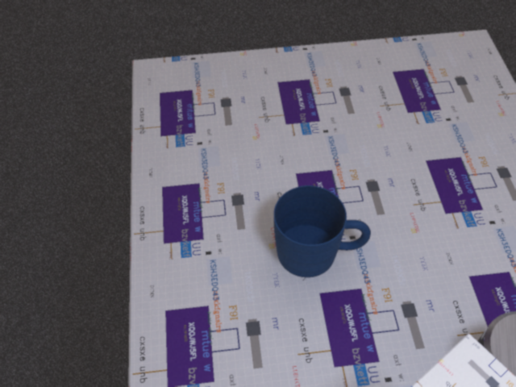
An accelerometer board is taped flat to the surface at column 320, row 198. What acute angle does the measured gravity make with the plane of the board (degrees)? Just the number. 2
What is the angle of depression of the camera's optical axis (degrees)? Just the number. 54
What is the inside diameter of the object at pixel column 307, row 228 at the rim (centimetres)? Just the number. 7
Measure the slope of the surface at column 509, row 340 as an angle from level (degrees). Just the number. 0
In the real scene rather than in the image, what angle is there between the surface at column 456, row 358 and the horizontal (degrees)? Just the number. 0
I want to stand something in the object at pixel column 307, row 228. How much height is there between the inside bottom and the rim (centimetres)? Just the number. 7
